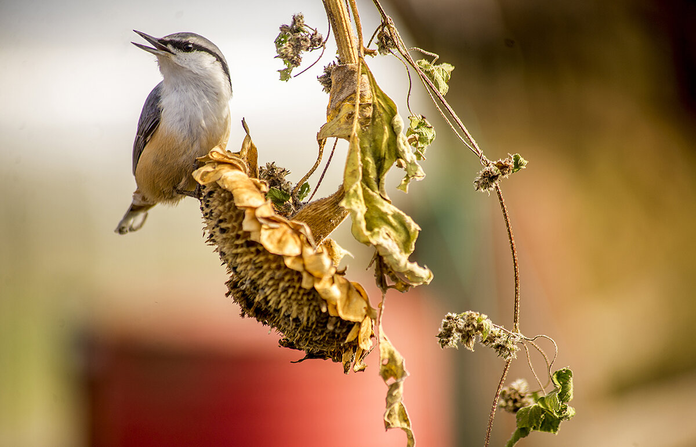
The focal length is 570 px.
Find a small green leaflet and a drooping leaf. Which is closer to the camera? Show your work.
Small green leaflet: pixel (420, 135), depth ~ 37.4 cm
Drooping leaf: pixel (369, 180), depth ~ 31.3 cm
Comparison: 31.3 < 37.4
Closer: drooping leaf
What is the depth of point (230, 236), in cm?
33.5
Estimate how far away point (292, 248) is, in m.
0.296
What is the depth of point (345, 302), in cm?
30.4
